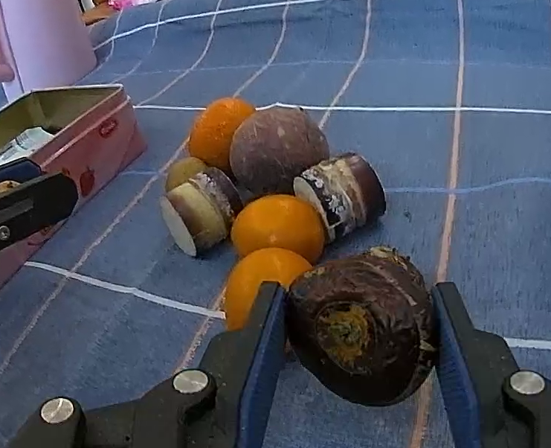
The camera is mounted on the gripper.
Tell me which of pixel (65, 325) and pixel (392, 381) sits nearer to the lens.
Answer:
Pixel (392, 381).
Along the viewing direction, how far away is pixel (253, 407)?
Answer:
Maybe 0.079 m.
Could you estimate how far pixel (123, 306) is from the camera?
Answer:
Its depth is about 0.197 m.
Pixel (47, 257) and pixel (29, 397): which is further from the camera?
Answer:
That would be pixel (47, 257).
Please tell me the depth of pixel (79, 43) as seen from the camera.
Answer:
0.520 m.
